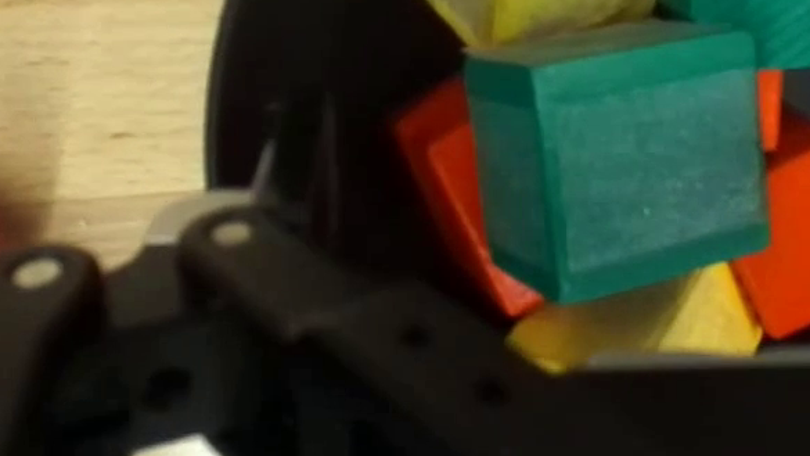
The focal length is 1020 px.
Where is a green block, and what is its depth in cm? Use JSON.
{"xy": [657, 178], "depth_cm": 15.7}
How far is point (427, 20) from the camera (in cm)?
20.8
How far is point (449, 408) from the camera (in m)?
0.079
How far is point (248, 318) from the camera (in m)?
0.100
